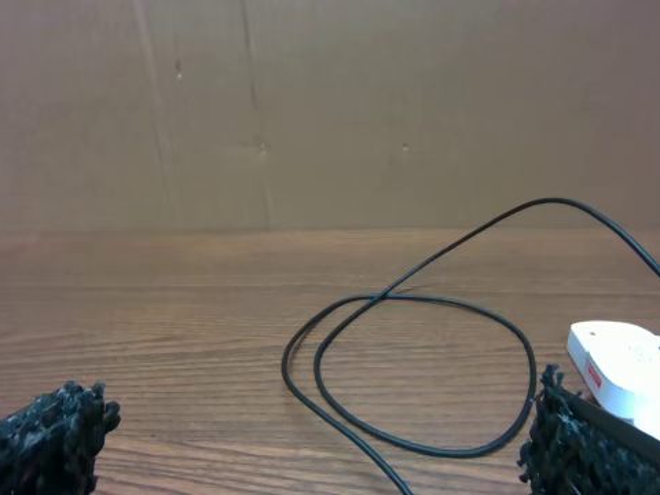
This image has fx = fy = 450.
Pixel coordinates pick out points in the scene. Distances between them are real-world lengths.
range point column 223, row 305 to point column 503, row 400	29.5 cm
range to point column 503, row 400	33.6 cm
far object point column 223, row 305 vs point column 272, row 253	Point column 272, row 253
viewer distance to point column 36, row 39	58.2 cm
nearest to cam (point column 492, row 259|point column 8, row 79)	Point column 492, row 259
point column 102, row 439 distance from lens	9.5 cm
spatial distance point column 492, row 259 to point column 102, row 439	49.8 cm
